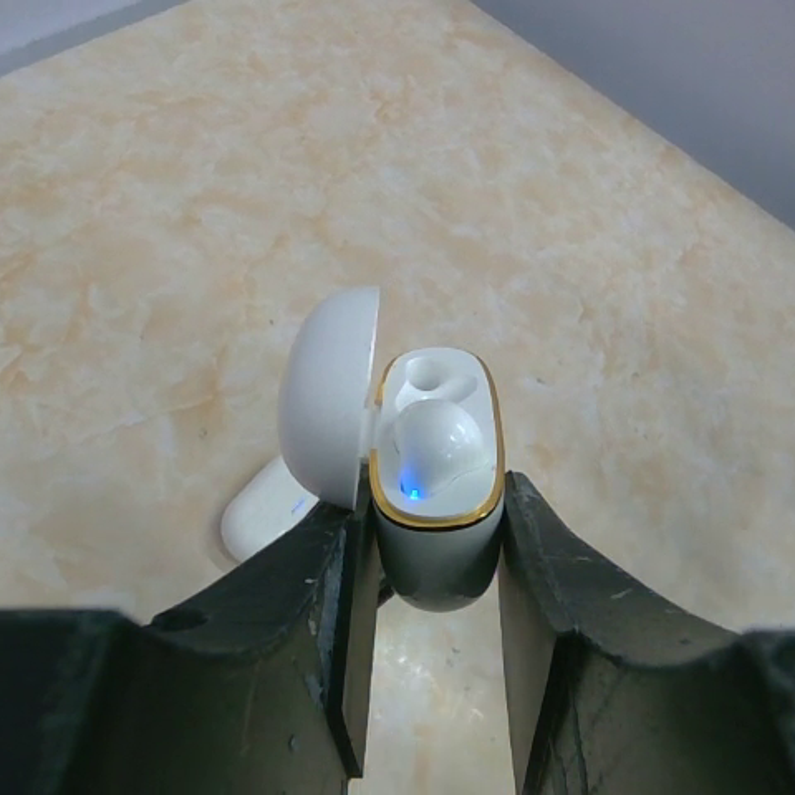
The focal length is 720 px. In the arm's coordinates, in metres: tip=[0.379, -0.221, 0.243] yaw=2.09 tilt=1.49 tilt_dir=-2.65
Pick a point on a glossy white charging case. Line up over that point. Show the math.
Glossy white charging case: at (421, 434)
Where the gripper would land: (435, 490)
Error right in the image ≈ -0.012 m
Error up in the image ≈ -0.009 m (as if seen from straight overhead; perspective puts the point's pixel above the landing spot)
Image right, in the arm's axes = (cos(yaw), sin(yaw)) = (cos(2.09), sin(2.09)) = (-0.496, 0.868)
Image up, in the arm's axes = (-sin(yaw), cos(yaw)) = (-0.868, -0.496)
Move = error right * image right + error up * image up = -0.012 * (-0.496, 0.868) + (-0.009) * (-0.868, -0.496) = (0.014, -0.006) m
Target = tip + move = (0.379, -0.221) + (0.014, -0.006) = (0.393, -0.227) m
Distance to move = sqrt(0.014^2 + (-0.006)^2) = 0.015 m
Already lined up (within 0.02 m)? 0.015 < 0.02, so yes
